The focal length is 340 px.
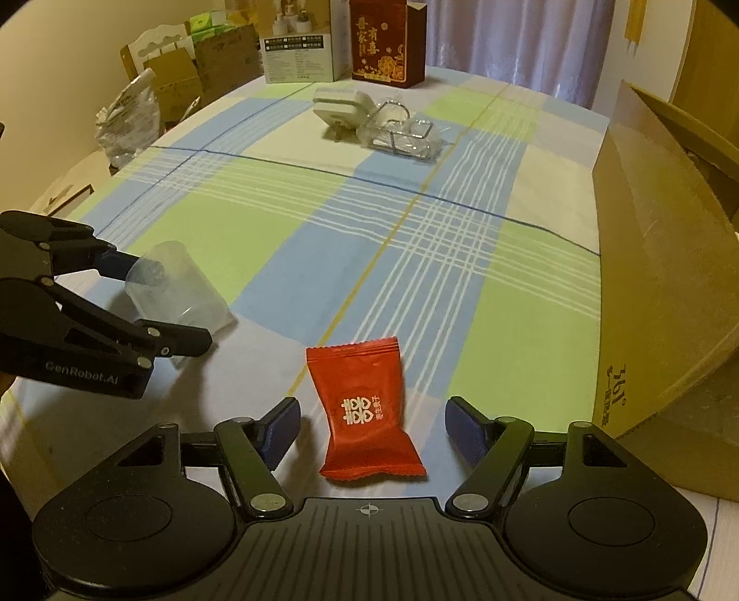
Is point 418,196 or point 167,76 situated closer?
point 418,196

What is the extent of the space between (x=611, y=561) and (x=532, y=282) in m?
0.210

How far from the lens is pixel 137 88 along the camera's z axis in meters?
0.718

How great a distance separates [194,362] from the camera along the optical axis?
0.188 metres

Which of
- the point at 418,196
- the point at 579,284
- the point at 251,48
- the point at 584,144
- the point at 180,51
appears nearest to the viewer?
the point at 579,284

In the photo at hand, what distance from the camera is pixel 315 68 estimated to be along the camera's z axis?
44.9 centimetres

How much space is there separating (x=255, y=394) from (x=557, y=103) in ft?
2.096

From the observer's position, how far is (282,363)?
0.188 m

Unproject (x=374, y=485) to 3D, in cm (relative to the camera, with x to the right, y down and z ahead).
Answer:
(0.3, 7.5, 14.5)

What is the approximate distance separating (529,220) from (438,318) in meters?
0.136

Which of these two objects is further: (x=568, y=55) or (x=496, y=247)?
(x=568, y=55)

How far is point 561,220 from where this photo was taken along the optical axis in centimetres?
25.9

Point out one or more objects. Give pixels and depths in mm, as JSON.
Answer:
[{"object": "red candy packet", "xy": [364, 408], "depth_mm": 135}, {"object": "cardboard box", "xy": [665, 296], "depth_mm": 113}]

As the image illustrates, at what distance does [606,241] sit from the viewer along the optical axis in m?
0.224

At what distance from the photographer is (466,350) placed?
0.191 metres

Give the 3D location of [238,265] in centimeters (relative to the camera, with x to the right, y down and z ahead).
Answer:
(-9.3, -4.0, 23.3)

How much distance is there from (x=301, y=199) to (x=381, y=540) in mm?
272

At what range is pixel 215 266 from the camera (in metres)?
0.234
